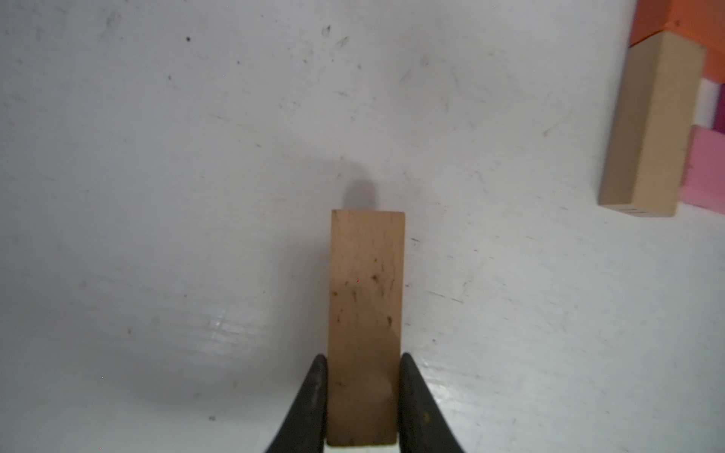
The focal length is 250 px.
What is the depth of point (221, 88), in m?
0.100
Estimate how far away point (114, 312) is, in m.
0.096
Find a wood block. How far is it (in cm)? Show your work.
Location: (368, 234)
Opposite edges: (328, 328), (400, 330)
Size in pixels = √((400 − 328)² + (330 − 328)²) = 72 px
Actual size ≈ 2.4 cm
Distance = focal length × actual size / size in pixels = 250 × 2.4 / 72 = 8.3 cm
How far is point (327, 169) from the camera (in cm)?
10.5
